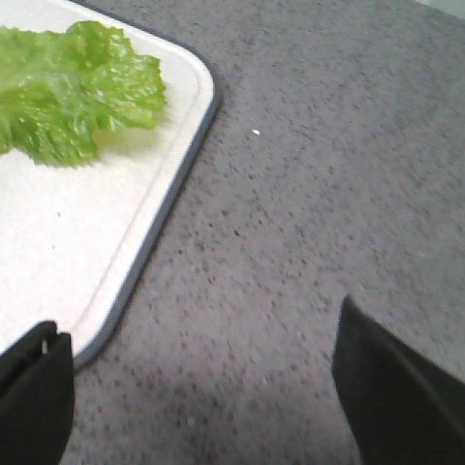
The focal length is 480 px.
The Euclidean distance from the gripper fingertips to the lettuce is 0.211 m.
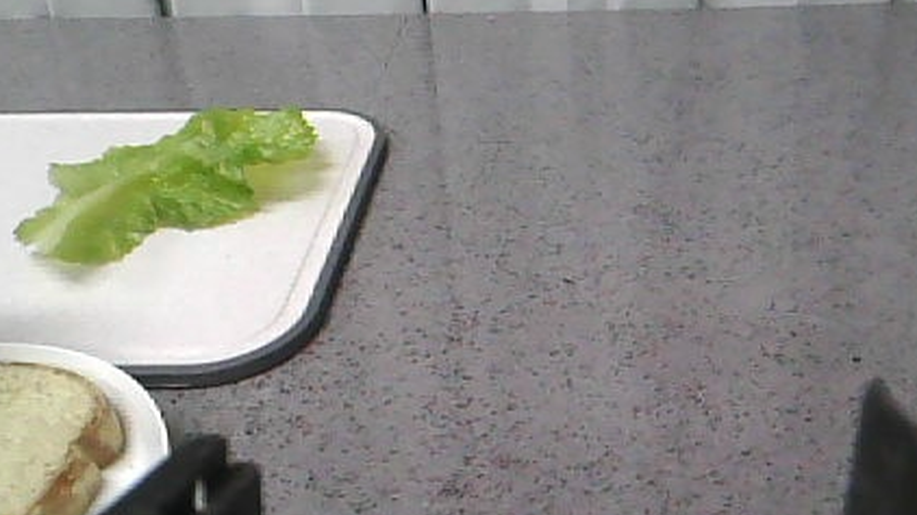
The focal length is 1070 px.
The Euclidean distance from the gripper fingertips to the lettuce is 0.450 m.
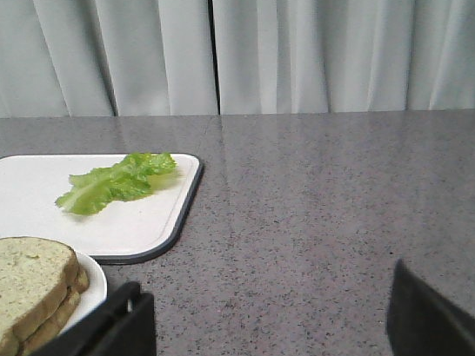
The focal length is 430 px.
The Euclidean distance from the gripper fingertips to the bread located at (31, 272) is 0.305 m.
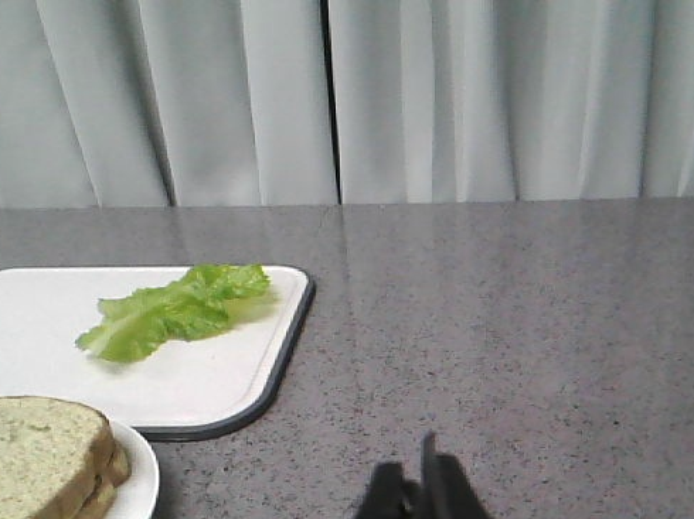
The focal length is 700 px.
The Euclidean distance from the gripper fingertips to the bread is 0.297 m.
